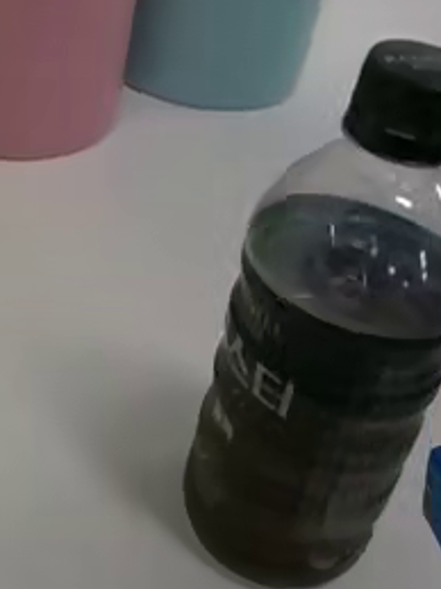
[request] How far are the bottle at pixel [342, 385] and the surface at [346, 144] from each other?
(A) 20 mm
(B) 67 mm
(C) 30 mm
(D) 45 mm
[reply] B
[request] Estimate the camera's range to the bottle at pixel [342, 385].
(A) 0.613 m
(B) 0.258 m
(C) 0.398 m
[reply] B
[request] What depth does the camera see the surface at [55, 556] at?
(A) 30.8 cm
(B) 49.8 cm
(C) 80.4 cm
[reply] A
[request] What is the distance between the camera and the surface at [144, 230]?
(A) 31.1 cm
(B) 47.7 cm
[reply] B
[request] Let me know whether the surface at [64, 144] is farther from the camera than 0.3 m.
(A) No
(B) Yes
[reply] B
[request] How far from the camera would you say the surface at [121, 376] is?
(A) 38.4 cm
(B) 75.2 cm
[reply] A
